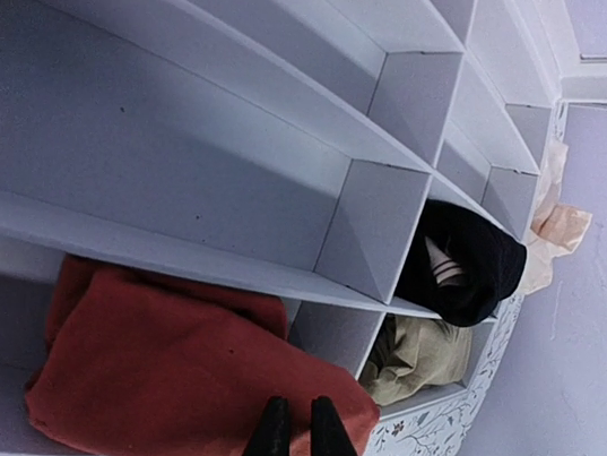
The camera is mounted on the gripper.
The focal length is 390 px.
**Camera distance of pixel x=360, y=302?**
13.8cm

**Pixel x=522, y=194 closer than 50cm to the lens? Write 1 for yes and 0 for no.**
1

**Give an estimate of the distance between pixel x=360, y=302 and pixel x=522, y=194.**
20.2cm

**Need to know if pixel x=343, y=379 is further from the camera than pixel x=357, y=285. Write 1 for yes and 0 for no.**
0

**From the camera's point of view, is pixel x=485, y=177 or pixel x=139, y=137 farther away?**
Pixel x=485, y=177

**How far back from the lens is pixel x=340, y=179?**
17.7cm

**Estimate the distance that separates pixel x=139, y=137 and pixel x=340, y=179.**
9.4cm

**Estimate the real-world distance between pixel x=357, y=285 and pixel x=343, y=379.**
5.7cm

